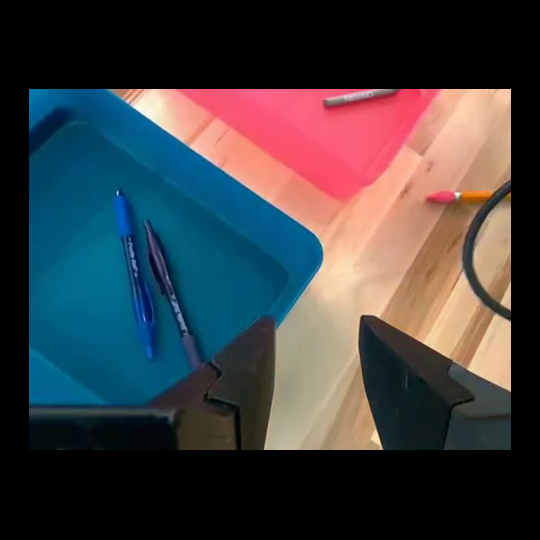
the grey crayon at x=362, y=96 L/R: Right
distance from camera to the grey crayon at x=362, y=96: 0.359 meters
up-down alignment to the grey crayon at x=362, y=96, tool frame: Up 0.095 meters
